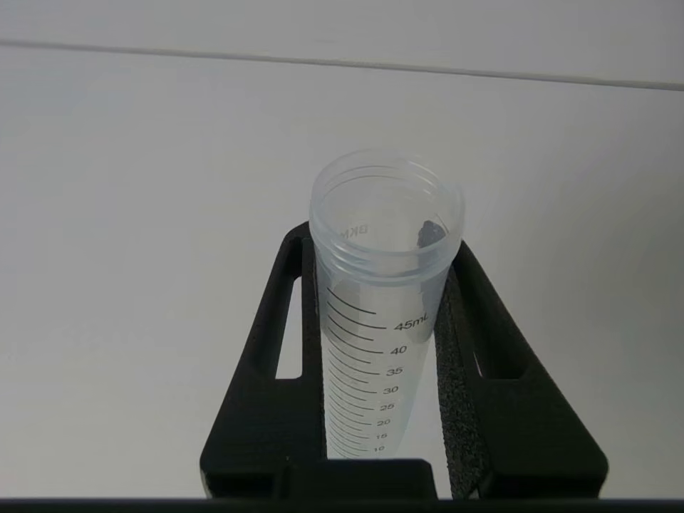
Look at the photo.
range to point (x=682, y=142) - 13.8 in
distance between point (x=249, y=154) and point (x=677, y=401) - 13.4 in
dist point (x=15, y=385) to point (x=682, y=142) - 20.3 in
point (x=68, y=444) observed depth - 11.8 in
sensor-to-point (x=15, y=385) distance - 12.2 in
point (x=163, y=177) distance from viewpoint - 13.6 in
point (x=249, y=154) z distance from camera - 13.8 in
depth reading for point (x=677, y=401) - 11.9 in
